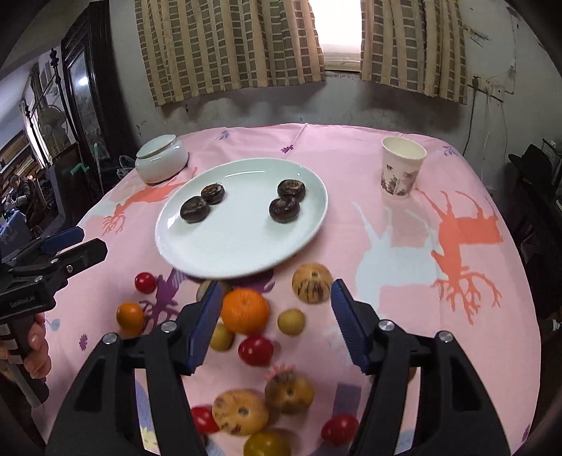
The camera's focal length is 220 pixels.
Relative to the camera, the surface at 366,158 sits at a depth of 0.387 m.
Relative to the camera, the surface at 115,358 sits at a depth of 0.050 m.
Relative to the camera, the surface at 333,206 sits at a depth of 0.313 m.
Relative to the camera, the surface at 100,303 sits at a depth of 0.234 m.
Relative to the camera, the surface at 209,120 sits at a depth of 1.043 m.
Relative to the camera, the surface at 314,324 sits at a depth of 0.199 m.
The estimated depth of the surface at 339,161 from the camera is 0.392 m.
